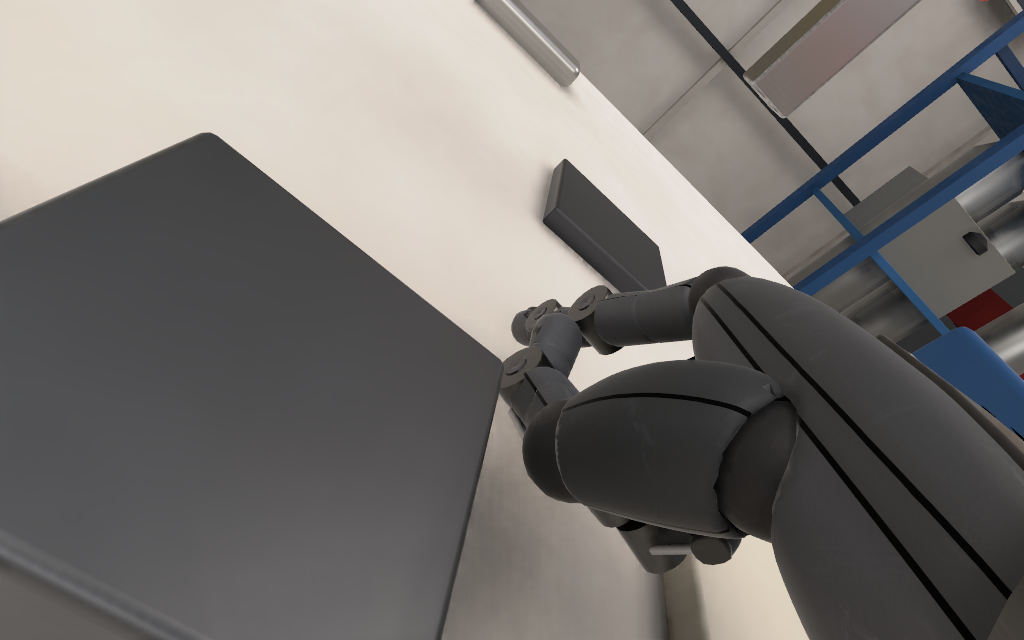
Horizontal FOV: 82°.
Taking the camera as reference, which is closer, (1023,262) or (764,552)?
(764,552)

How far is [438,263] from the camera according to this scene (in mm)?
209

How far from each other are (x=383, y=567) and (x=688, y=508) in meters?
0.04

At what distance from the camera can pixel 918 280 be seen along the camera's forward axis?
231.6 cm

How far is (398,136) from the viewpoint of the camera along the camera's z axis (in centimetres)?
25.3

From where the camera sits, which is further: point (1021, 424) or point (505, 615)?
point (1021, 424)

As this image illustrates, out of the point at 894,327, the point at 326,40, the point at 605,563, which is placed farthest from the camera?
the point at 894,327

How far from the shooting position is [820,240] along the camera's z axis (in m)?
5.11

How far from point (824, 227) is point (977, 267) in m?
2.99

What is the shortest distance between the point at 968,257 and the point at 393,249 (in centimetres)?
272.6

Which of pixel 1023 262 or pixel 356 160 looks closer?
pixel 356 160

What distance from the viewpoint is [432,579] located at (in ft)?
0.21

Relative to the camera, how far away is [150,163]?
0.07 m

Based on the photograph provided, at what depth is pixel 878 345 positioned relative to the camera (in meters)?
0.08

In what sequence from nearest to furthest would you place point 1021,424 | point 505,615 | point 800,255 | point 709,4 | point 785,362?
1. point 785,362
2. point 505,615
3. point 1021,424
4. point 709,4
5. point 800,255

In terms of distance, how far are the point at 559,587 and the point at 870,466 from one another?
0.11 m

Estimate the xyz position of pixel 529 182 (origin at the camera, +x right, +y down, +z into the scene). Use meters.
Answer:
(0.010, -0.079, 0.335)

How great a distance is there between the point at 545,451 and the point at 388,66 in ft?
0.84

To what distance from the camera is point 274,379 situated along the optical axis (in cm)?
6.7

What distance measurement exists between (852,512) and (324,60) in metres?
0.26

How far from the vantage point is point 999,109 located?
221.4 cm

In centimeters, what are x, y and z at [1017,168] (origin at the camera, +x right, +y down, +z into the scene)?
(179.4, -53.8, 208.1)

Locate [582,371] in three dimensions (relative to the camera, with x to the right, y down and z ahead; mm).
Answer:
(28, 21, 234)
